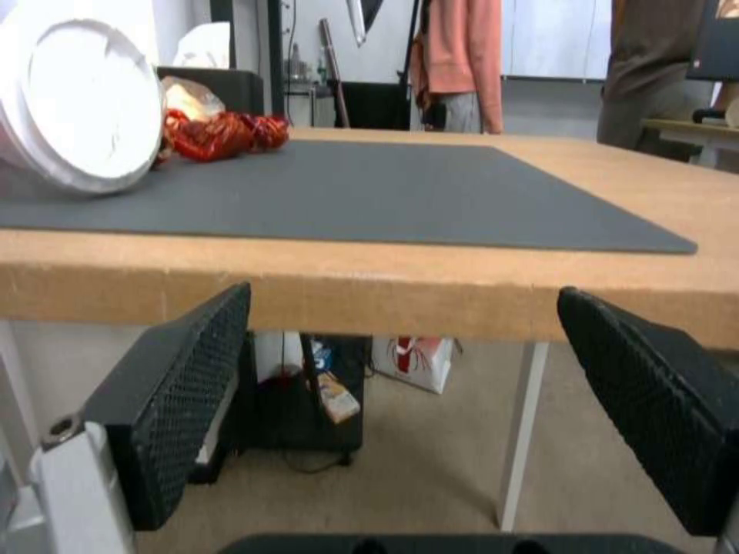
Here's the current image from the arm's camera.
Q1. How much is the distance from the surface at (143, 278) to the surface at (295, 75) in millimetres? Return JSON.
A1. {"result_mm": 1775}

Q2. hey which is further back, the surface at (186, 265) or the surface at (85, 28)
Return JSON.
A2. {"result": "surface at (85, 28)"}

Q3. How far away does the surface at (143, 278) sit from the point where this was shot in millimetres? Return JSON.
A3. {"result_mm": 145}

Q4. Please report the distance between the lens and the surface at (538, 245). In millimetres, please. Return JSON.
A4. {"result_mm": 181}

Q5. Would you say the surface at (638, 67) or the surface at (522, 67) is farther from the camera? Return JSON.
A5. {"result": "surface at (522, 67)"}

